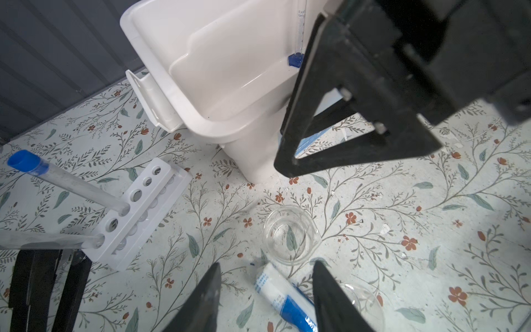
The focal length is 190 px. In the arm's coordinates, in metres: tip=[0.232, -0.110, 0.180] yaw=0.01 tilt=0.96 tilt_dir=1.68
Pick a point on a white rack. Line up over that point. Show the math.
White rack: at (144, 209)
Spot straight below the gripper: (282, 272)
Gap right in the picture ~ -0.186 m
Gap up in the picture ~ 0.073 m
Picture right, in the arm's axes = (cos(yaw), sin(yaw)) = (cos(0.01), sin(0.01)) = (1.000, 0.010)
Picture up, in the arm's axes = (-sin(yaw), cos(yaw)) = (-0.010, 1.000)
Move = gap right * picture right + gap up * picture up = -0.186 * (1.000, 0.010) + 0.073 * (-0.010, 1.000) = (-0.187, 0.071) m
New position = tip + move = (0.232, -0.110) + (-0.187, 0.071) = (0.045, -0.039) m
Length of the move = sqrt((-0.187)**2 + 0.071**2) = 0.200 m
Lined up before the move (within 0.02 m)? 0.200 >= 0.02, so no
